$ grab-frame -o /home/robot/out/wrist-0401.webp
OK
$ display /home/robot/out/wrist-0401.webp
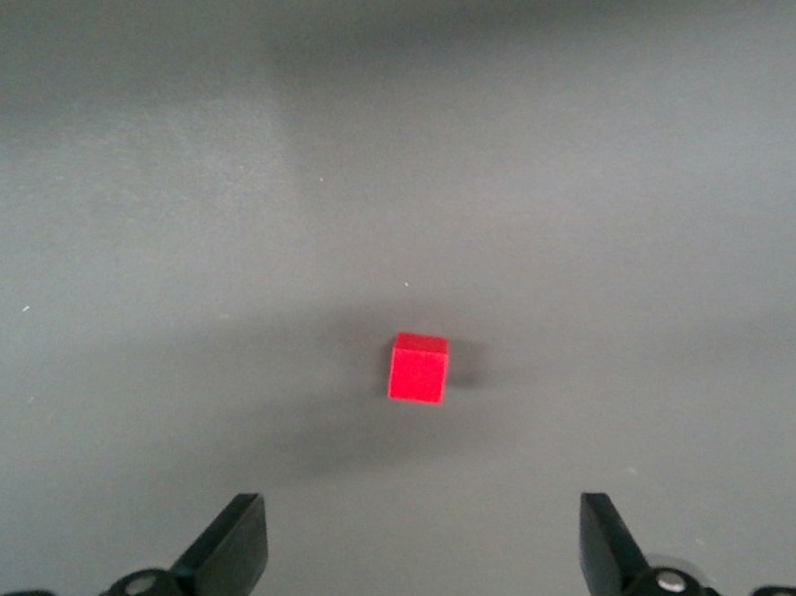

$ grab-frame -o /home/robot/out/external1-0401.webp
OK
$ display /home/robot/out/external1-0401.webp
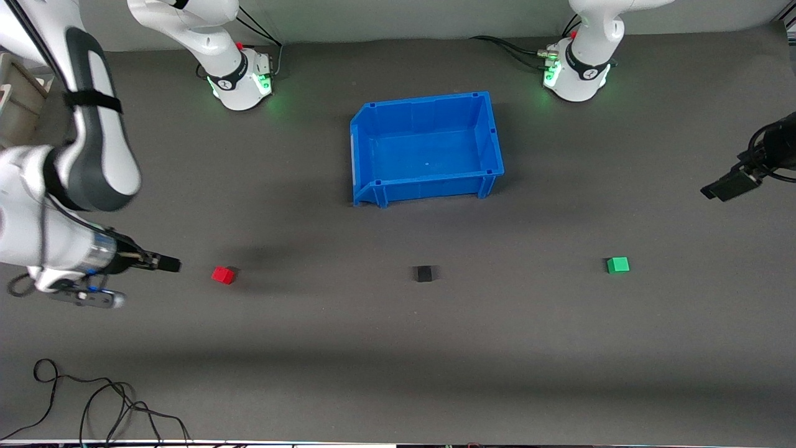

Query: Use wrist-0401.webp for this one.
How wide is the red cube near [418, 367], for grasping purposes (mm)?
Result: 36
